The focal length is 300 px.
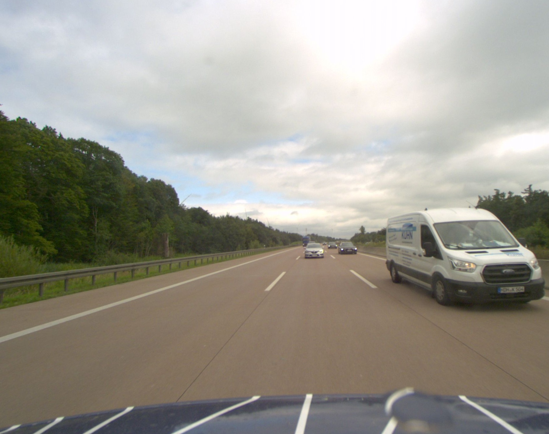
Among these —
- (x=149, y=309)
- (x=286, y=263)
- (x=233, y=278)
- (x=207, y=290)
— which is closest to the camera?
(x=149, y=309)

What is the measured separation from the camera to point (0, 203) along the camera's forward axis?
30558 mm

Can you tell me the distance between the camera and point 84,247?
5934cm

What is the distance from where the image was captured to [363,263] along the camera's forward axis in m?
19.9

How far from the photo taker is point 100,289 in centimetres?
1298

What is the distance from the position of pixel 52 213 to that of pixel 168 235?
28297mm

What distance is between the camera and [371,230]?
550 inches

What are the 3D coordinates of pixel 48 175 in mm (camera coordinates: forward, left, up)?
(58239, 38531, 6745)

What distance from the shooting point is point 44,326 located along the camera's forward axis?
7083 millimetres

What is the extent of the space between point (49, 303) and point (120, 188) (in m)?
66.9

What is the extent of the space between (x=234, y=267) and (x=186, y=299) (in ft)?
38.9

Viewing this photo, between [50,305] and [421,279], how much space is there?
11468 millimetres

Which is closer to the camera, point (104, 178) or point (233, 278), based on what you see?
point (233, 278)

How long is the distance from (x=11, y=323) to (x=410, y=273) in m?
10.7

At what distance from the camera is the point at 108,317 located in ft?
24.9

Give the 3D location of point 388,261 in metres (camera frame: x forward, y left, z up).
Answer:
(10.85, -4.41, -1.70)

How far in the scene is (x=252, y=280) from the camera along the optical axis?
1340cm

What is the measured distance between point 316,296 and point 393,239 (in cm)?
410

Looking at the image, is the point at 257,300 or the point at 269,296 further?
the point at 269,296

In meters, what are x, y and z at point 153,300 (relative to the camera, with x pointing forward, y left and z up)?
(9.64, 3.66, -2.65)

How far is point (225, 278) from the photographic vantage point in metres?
14.5

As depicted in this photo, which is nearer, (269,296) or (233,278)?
(269,296)

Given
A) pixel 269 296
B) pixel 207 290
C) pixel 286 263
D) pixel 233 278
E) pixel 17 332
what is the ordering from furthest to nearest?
pixel 286 263 → pixel 233 278 → pixel 207 290 → pixel 269 296 → pixel 17 332
